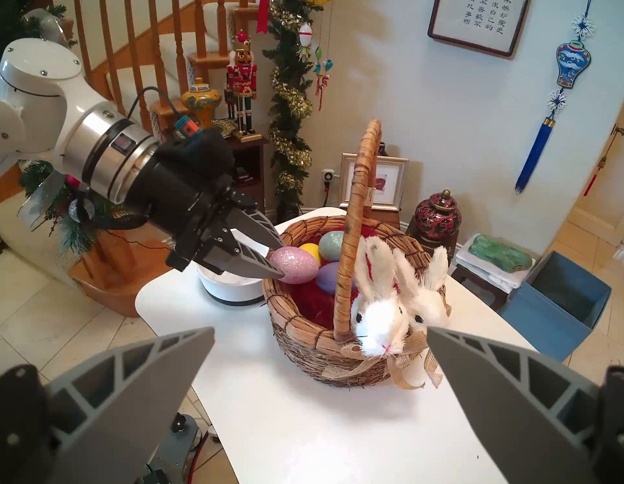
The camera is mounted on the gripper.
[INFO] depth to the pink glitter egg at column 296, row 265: 341 millimeters.
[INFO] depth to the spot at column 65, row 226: 928 millimeters.
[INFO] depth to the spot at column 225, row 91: 1209 millimeters.
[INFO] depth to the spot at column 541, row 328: 1200 millimeters.
